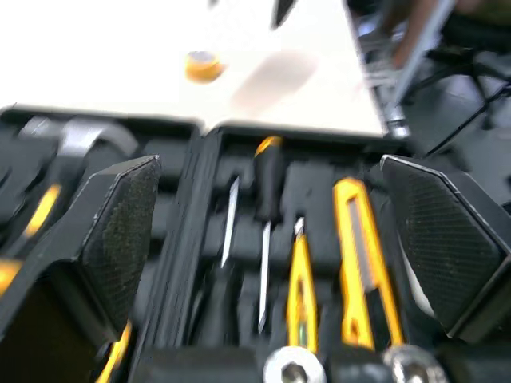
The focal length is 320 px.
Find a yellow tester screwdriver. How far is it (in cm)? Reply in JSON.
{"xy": [302, 309], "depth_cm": 18.0}
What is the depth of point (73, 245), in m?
0.056
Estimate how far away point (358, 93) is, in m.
0.351
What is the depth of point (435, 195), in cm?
7.3
